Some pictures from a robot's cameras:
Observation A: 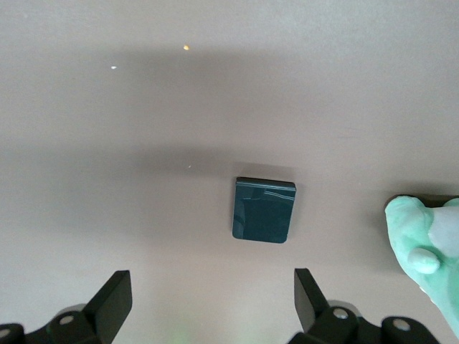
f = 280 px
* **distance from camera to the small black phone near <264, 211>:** 34.2 cm.
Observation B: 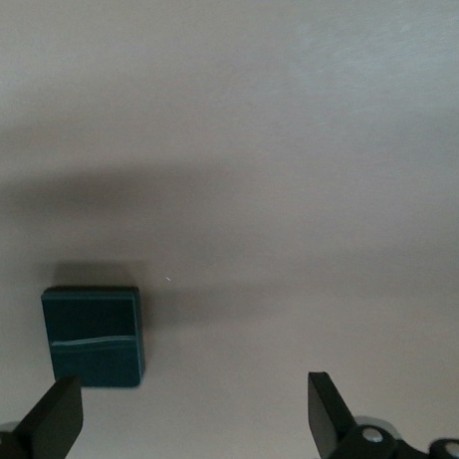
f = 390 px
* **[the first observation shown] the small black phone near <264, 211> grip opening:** 7.0 cm.
